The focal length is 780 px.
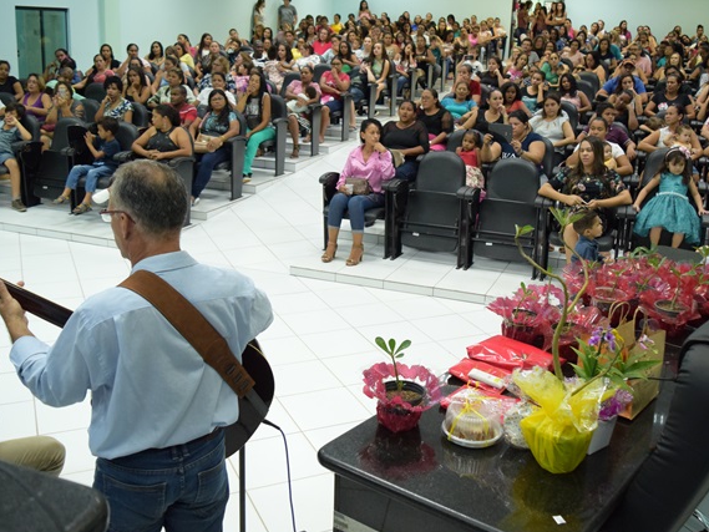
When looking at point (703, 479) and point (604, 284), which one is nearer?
point (703, 479)

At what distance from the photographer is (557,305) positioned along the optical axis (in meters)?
2.93

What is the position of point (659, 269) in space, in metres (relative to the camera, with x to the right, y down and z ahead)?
(1.29, 0.02, 3.23)

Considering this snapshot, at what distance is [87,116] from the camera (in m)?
9.45

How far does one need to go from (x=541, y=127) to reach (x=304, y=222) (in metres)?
2.71

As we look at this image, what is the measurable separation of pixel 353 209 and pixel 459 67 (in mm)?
4373

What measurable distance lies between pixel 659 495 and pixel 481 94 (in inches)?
341

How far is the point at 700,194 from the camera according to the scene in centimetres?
664

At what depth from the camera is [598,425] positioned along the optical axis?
2.14m

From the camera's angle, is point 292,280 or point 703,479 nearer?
point 703,479

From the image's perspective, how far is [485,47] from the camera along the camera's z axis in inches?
663

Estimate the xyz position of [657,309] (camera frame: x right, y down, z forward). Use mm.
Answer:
(1209, 174, 3066)

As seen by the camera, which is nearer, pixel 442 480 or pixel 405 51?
pixel 442 480

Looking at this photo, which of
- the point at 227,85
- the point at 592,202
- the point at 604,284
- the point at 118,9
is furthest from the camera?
the point at 118,9

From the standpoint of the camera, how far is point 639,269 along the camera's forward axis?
324 centimetres

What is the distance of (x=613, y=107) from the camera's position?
841cm

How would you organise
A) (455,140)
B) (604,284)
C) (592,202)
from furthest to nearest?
(455,140), (592,202), (604,284)

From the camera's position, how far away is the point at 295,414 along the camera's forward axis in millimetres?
4137

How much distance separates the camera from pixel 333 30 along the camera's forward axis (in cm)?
1728

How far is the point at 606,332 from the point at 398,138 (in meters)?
5.07

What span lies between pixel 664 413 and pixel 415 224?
176 inches

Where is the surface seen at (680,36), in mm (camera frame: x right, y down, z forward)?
(7483, -5257, 17413)

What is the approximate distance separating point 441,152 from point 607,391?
4741 mm
